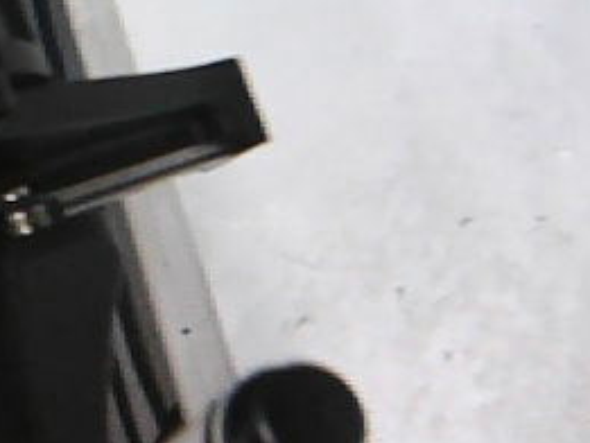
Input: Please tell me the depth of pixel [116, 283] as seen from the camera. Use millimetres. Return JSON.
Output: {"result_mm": 174}
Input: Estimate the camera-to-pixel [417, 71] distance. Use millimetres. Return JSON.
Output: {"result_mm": 340}
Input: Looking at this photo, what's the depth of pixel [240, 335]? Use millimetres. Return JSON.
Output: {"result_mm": 340}
